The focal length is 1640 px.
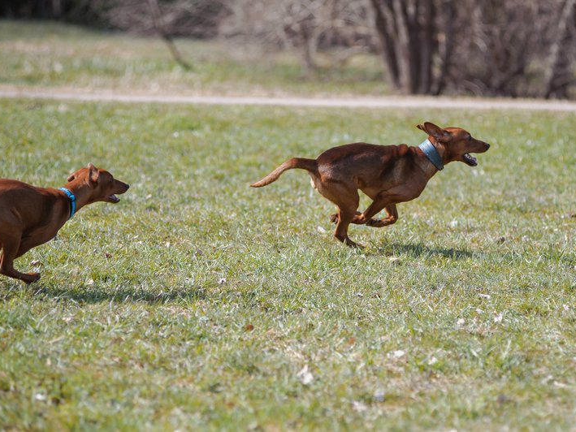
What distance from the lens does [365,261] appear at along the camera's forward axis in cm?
1435

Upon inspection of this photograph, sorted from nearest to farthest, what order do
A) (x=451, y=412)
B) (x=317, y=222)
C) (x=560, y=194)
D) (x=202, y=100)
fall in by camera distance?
1. (x=451, y=412)
2. (x=317, y=222)
3. (x=560, y=194)
4. (x=202, y=100)

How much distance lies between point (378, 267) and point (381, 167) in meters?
1.16

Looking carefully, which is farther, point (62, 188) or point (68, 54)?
point (68, 54)

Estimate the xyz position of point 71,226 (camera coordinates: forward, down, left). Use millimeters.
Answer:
(16010, 99, 2120)

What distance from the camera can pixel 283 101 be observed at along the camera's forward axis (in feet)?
121

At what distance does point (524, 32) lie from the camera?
41359 millimetres

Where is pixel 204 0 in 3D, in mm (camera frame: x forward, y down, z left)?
(54462, -7178, 2784)

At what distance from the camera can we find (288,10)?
46.9 metres

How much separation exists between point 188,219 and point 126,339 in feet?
21.4

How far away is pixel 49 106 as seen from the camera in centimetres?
3090

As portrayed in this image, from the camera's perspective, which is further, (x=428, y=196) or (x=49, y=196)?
(x=428, y=196)

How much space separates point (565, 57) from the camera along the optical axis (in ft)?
138

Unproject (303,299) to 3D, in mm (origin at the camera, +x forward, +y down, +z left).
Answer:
(12312, 627, -116)

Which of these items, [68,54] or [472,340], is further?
[68,54]

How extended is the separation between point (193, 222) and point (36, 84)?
24169 millimetres

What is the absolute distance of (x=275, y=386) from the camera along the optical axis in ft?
30.8

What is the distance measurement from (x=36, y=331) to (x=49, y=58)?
42.4 meters

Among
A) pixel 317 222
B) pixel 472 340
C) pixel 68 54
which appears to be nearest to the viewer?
pixel 472 340

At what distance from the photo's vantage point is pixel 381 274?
44.5 ft

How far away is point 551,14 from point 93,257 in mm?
28013

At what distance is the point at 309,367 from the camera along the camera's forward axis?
9976 mm

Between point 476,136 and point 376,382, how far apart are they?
19.3 meters
